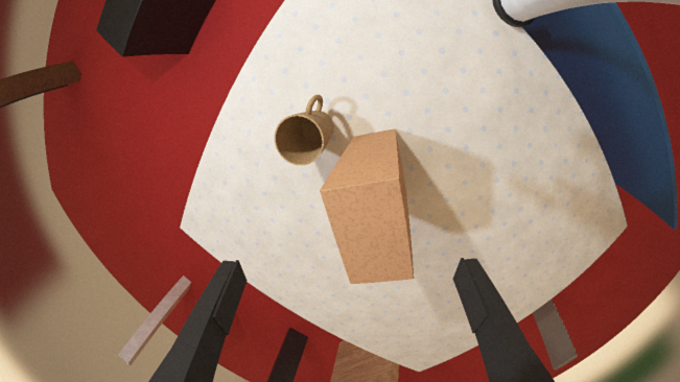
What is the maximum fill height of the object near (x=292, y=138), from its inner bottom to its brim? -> approx. 4in
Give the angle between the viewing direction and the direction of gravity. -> approx. 28 deg
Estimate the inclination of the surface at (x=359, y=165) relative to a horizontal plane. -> approx. 90 deg
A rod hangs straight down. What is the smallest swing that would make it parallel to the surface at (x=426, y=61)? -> approx. 90 deg
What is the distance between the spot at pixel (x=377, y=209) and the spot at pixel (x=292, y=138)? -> approx. 10in
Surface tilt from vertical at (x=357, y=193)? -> approx. 90 deg
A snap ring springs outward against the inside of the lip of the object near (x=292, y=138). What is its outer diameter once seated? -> approx. 3in
